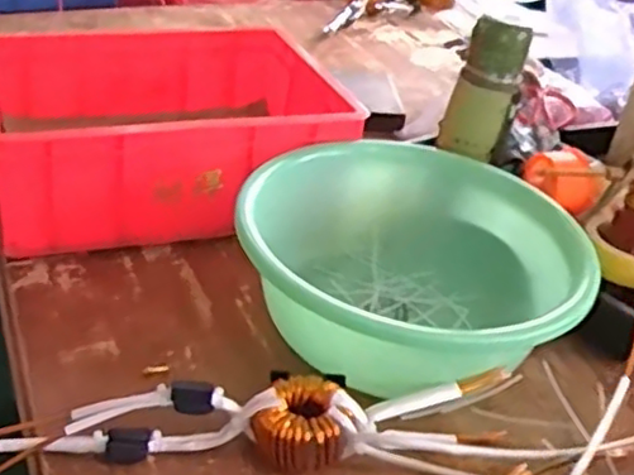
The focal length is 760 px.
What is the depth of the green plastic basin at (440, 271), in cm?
71.8
